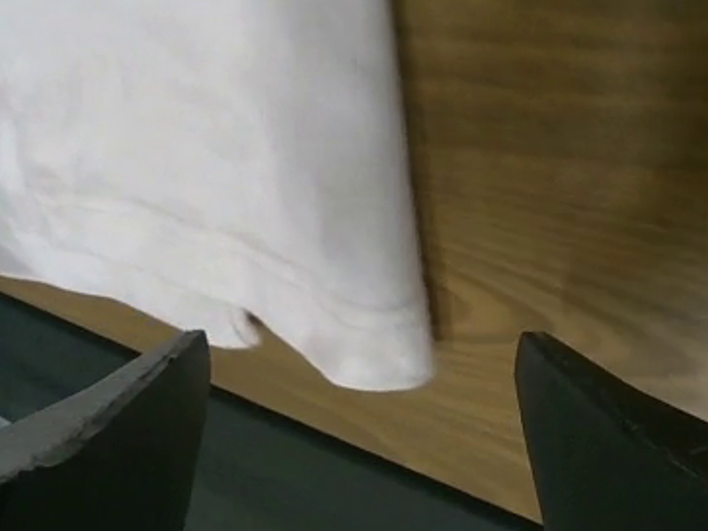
In this picture, how far from the camera is the surface at column 155, row 407 in cm?
11.1cm
is the surface at column 508, row 489 further away than 10cm from cam
Answer yes or no.
yes
From this vantage point, how far off is the surface at column 570, row 139 in cm?
14.6cm
Depth ordering question: the surface at column 422, row 34 in front of the surface at column 139, row 225 relative to the camera? Answer yes or no.
yes
Report the depth value at the surface at column 675, row 367. [cm]
16.0cm
